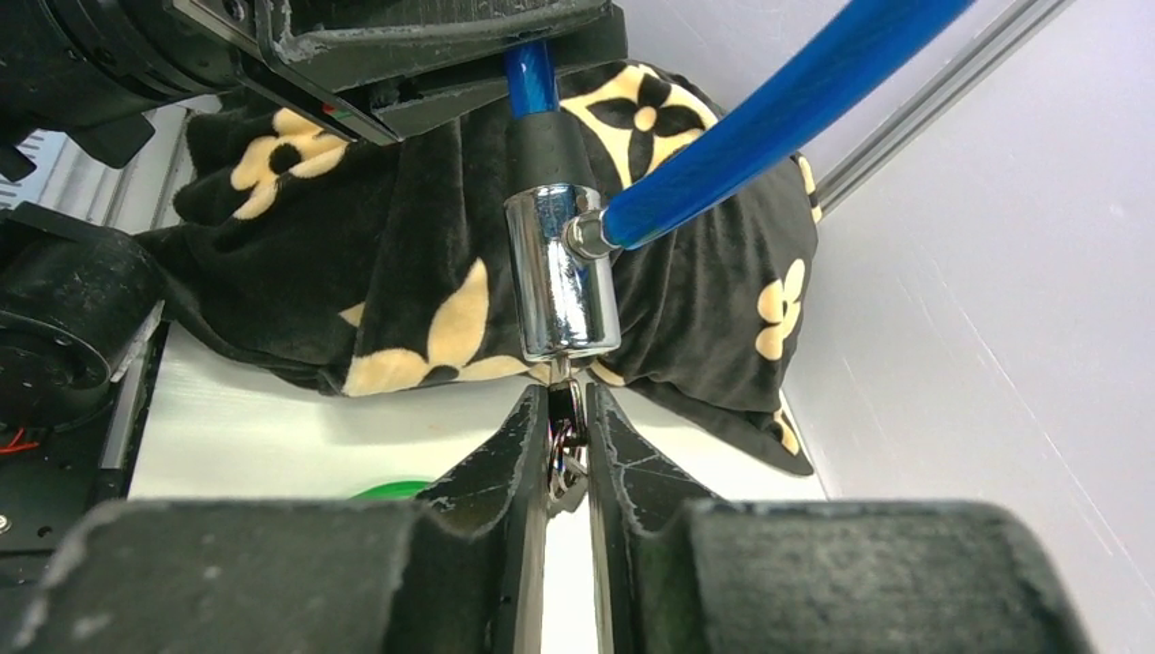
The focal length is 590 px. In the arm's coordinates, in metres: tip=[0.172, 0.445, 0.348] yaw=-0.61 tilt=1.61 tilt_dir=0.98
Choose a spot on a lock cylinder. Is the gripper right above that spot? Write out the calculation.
Lock cylinder: at (561, 273)
Going straight down, the gripper lands at: (568, 395)
Error right in the image ≈ -0.017 m
Error up in the image ≈ 0.012 m
Image right, in the arm's axes = (cos(yaw), sin(yaw)) = (cos(-0.61), sin(-0.61)) = (0.820, -0.573)
Image up, in the arm's axes = (-sin(yaw), cos(yaw)) = (0.573, 0.820)
Move = error right × image right + error up × image up = -0.017 × (0.820, -0.573) + 0.012 × (0.573, 0.820) = (-0.007, 0.020) m
Goal = tip + move = (0.172, 0.445) + (-0.007, 0.020) = (0.165, 0.465) m
Length of the move = √((-0.007)² + 0.020²) = 0.021 m
Lined up (within 0.02 m)? 0.021 ≥ 0.02, so no
